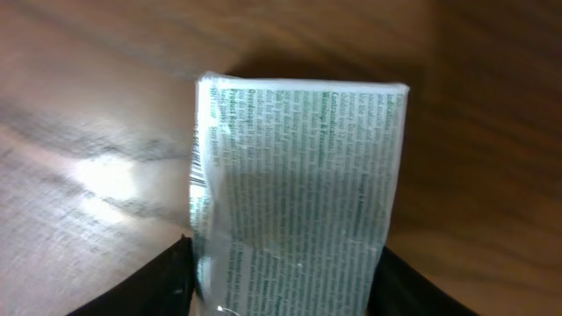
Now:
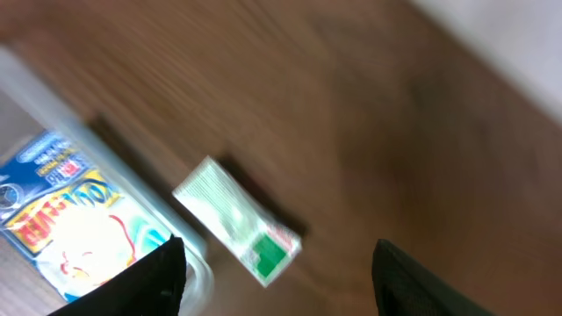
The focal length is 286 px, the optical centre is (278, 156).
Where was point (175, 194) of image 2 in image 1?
out of view
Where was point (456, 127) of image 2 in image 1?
out of view
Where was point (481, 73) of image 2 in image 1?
out of view
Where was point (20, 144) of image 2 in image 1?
out of view
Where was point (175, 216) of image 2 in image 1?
out of view
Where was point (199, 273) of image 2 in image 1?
out of view
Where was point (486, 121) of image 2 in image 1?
out of view
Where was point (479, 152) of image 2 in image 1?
out of view
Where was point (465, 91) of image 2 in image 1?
out of view
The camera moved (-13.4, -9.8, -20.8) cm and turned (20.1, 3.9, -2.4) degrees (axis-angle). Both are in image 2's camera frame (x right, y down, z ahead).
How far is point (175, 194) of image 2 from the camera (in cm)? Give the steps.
Same point in image 1: out of view, so can't triangulate
Depth by eye ≈ 28.3 cm
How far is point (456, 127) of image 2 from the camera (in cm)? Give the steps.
Same point in image 1: out of view, so can't triangulate
Depth by eye ≈ 32.1 cm
